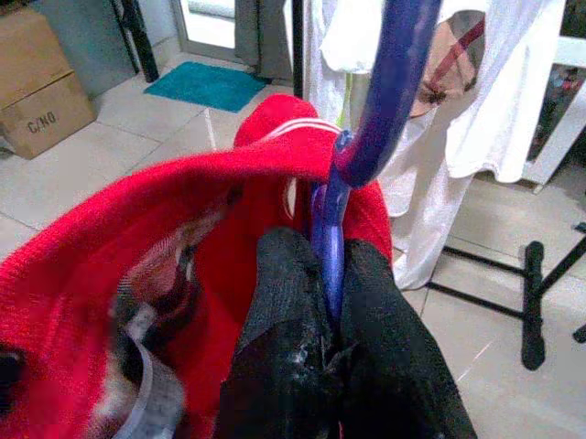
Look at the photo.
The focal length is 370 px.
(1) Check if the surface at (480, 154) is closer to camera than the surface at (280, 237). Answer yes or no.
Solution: No
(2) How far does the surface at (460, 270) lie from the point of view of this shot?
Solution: Looks like 99.5 centimetres.
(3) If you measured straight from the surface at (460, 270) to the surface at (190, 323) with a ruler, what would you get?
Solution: approx 100.1 centimetres
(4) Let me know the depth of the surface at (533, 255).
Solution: Maybe 100.2 centimetres.
